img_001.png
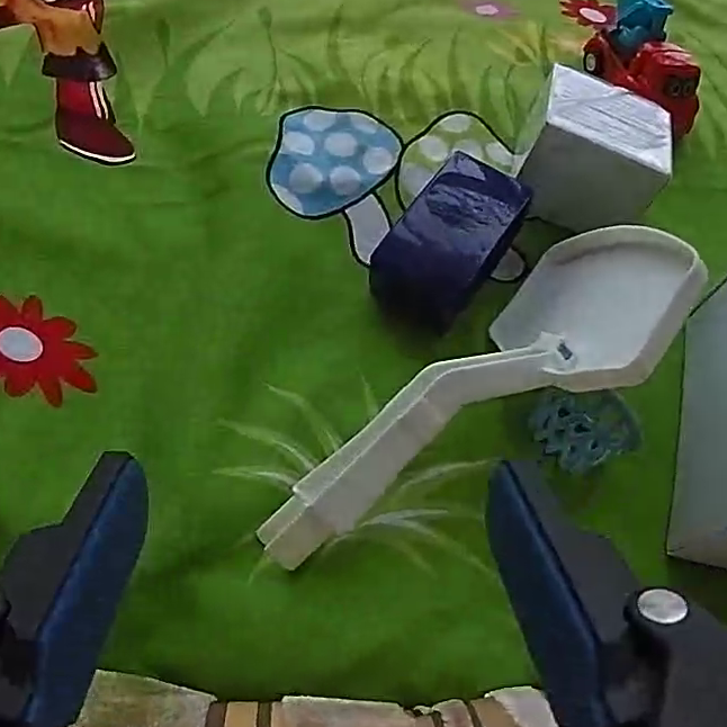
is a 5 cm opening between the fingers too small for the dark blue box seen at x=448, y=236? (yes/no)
No.
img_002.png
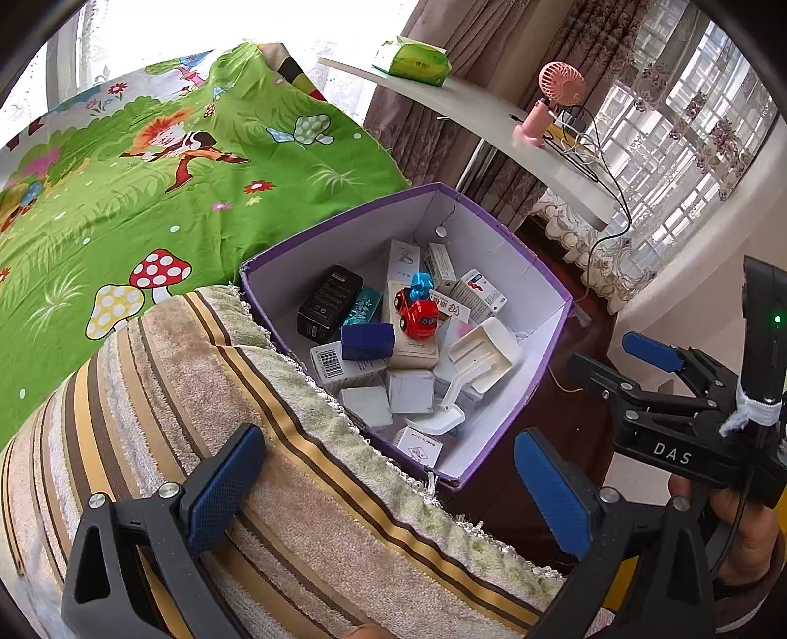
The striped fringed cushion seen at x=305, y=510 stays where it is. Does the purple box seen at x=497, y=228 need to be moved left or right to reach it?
left
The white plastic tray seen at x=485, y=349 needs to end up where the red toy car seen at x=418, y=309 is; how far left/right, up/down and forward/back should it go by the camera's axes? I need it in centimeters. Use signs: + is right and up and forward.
(-8.2, 4.0, -4.9)
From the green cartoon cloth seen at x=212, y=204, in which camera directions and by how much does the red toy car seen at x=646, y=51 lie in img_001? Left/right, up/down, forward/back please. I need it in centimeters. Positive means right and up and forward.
(16.0, 6.6, 2.9)
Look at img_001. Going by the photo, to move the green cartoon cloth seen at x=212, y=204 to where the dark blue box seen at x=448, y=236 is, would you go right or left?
right
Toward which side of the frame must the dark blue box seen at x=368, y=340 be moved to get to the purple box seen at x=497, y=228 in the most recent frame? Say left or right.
right
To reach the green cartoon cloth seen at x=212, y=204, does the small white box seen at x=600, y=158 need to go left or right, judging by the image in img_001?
left
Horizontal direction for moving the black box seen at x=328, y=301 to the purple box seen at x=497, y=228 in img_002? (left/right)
right
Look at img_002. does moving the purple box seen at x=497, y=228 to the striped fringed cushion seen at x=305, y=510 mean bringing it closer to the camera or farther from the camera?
closer
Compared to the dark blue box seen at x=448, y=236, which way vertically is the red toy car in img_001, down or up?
up
